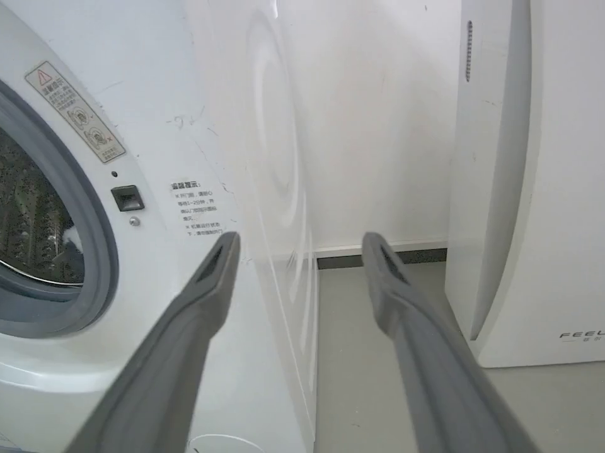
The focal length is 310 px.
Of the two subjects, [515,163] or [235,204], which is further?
[515,163]

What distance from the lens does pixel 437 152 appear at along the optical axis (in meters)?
0.71

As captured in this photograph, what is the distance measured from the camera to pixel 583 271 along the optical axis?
421mm

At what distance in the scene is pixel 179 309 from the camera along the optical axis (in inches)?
2.98

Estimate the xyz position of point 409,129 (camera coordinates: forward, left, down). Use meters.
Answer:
(0.687, -0.236, -0.216)

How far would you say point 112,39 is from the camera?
0.18m

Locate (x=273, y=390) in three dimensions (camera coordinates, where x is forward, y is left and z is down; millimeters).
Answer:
(350, 33, 186)

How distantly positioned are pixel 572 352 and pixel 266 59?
685mm

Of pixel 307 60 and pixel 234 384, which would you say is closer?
pixel 234 384

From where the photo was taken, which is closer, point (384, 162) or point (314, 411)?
point (314, 411)

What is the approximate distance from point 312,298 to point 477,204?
0.36 meters

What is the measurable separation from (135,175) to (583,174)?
47.1cm

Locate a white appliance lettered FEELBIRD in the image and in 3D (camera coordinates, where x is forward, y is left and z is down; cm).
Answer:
(573, 189), at (36.2, -31.9, -4.3)

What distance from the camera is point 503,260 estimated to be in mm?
477

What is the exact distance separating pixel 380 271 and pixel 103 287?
1.058 feet

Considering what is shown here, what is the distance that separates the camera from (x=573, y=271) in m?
0.42

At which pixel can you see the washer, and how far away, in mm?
(177,126), 205 mm

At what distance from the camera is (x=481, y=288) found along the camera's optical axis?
0.52 metres

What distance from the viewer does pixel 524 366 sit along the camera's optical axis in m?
0.56
